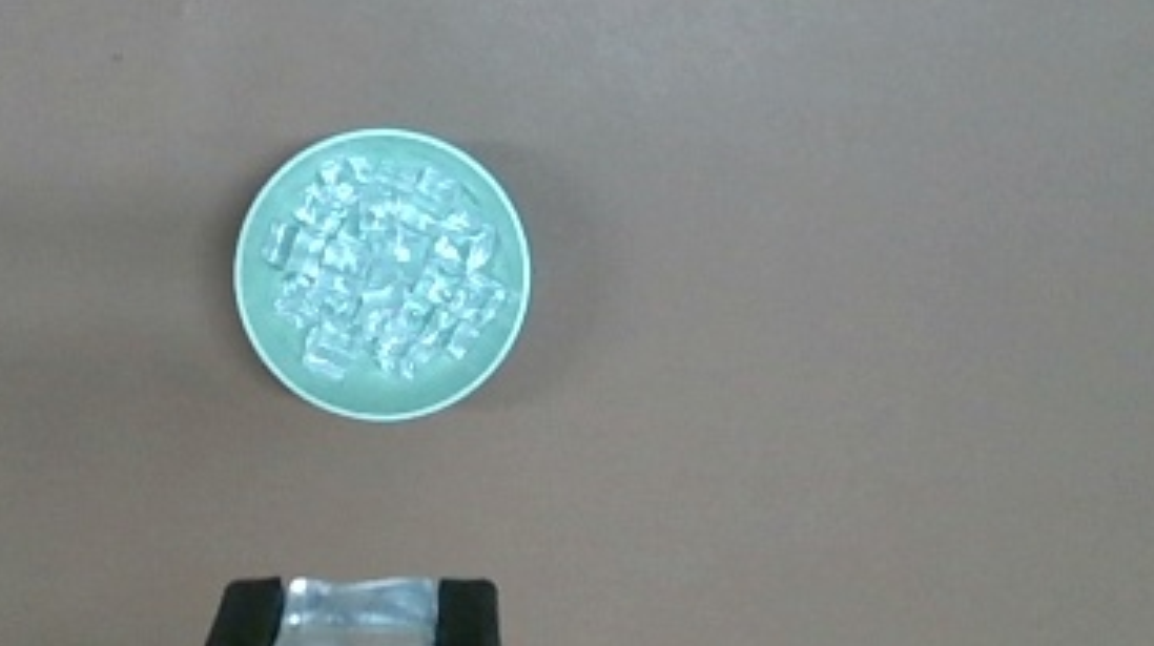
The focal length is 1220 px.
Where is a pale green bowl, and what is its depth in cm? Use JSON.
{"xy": [364, 395], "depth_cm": 58.2}
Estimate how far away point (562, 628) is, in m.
0.629
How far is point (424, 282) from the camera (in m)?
0.587
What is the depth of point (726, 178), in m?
0.606
